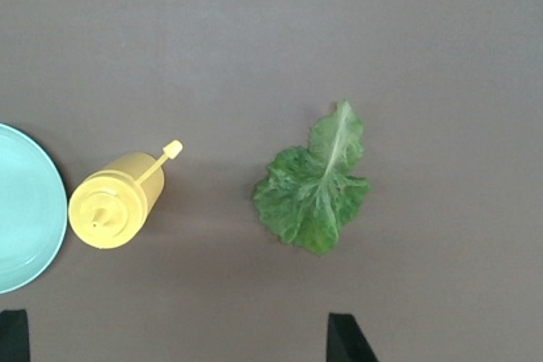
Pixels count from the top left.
Right or left: which way to slide the gripper toward the yellow squeeze bottle? Format: JSON -> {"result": "left"}
What is the depth value of the yellow squeeze bottle? Use centimetres. Format: JSON -> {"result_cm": 40.8}
does the gripper need to shift left to line up with the lettuce leaf
Format: JSON -> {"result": false}
Quick check: fingertips to the lettuce leaf, along the approach axis, how far? Use centimetres. Format: JSON -> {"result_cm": 40.1}
